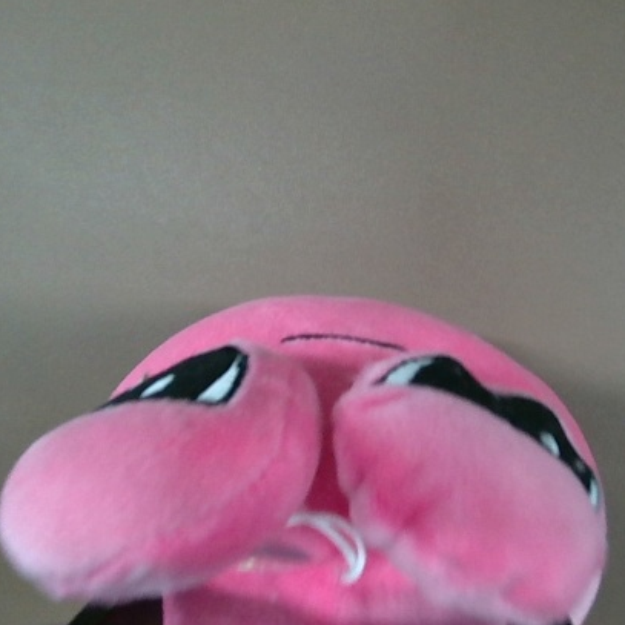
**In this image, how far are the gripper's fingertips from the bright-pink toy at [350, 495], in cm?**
6.4

